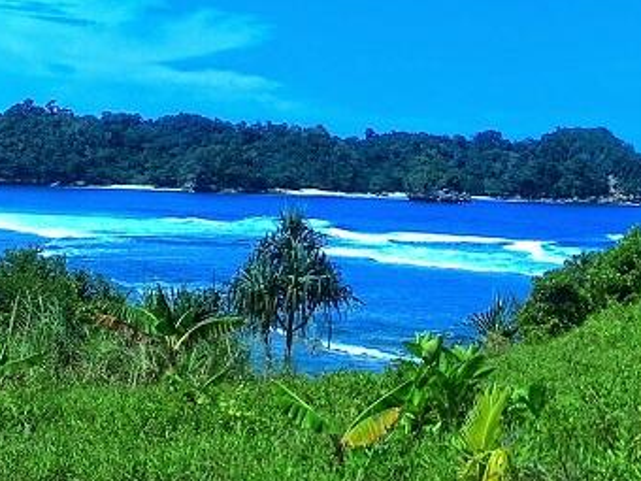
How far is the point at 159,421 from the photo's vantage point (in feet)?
30.8

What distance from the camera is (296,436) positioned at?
27.4 feet

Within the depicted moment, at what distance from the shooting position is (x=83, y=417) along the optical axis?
32.4 feet

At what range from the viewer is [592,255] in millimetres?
21717

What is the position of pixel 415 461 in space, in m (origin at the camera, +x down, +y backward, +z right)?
(1.37, -7.22, 0.59)

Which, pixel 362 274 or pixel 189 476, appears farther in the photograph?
pixel 362 274

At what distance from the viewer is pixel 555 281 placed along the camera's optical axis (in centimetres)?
2056

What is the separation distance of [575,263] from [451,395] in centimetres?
1382

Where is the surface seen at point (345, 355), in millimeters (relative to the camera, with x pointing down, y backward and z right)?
(3777, -38367, 840)

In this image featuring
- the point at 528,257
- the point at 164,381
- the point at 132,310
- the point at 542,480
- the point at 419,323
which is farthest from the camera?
the point at 528,257

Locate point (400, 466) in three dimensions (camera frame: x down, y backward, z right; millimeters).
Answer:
(1394, -7183, 494)

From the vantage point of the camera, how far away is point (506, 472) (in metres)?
6.49

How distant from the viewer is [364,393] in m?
10.9

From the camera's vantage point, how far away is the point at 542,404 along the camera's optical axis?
26.9ft

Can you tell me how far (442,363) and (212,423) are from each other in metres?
1.96

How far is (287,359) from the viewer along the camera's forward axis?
2266 centimetres

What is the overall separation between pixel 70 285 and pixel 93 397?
2166 cm

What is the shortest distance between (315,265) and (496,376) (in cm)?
1429

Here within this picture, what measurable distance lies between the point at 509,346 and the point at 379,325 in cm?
2692

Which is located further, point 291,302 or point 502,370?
point 291,302

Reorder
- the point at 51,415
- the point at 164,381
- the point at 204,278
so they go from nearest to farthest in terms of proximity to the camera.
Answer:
the point at 51,415, the point at 164,381, the point at 204,278

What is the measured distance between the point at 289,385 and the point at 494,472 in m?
5.36

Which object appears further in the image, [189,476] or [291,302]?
[291,302]
